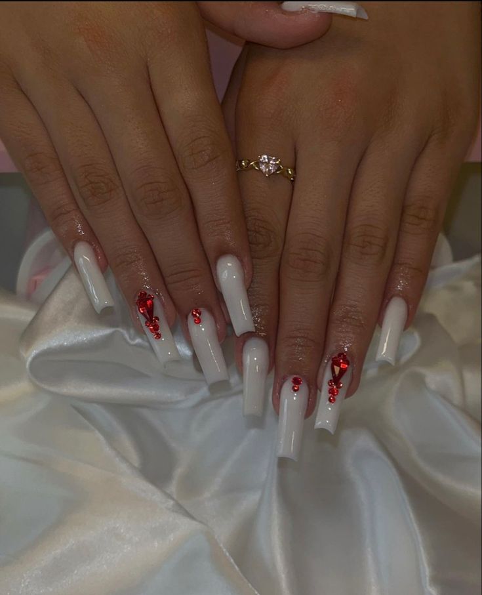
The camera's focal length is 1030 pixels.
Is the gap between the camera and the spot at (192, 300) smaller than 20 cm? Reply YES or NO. NO.
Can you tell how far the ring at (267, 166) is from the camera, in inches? 12.8 in.
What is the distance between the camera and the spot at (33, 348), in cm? 32.0 cm.
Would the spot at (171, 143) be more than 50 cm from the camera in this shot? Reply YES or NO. NO.
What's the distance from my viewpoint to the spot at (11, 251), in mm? 360 mm.
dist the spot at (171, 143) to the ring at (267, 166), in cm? 3.2 cm.
